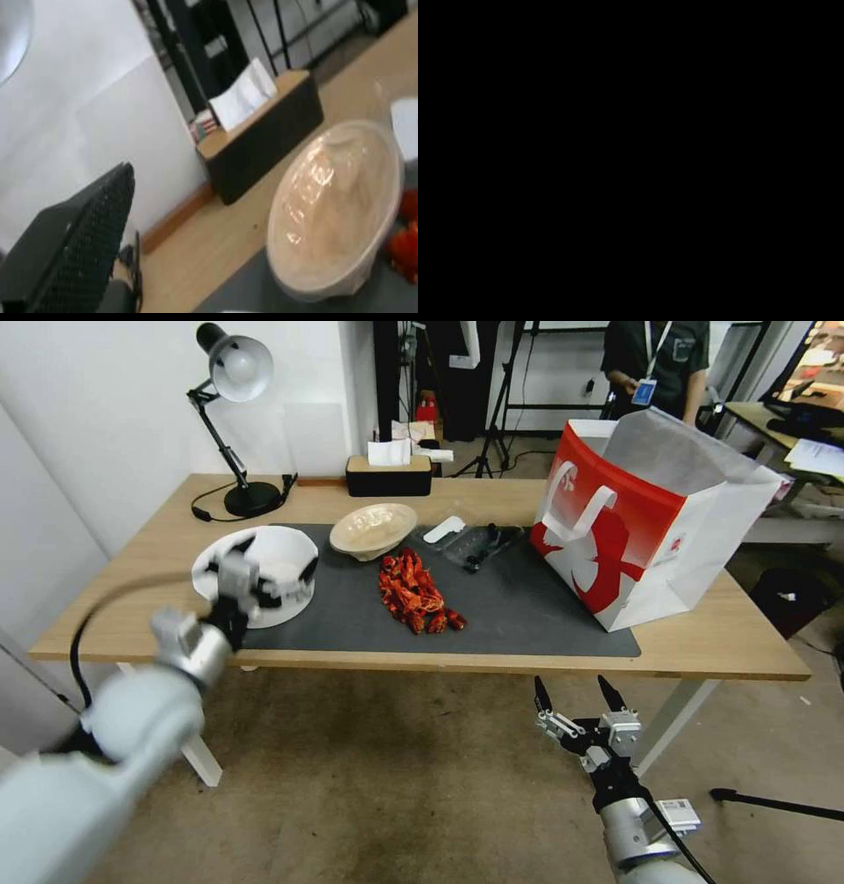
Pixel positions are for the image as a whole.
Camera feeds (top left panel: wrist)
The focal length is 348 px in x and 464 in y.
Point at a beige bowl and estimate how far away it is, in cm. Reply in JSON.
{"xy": [335, 213], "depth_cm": 43.4}
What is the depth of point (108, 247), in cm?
9.8
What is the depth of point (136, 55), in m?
0.623
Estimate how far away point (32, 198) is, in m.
0.611
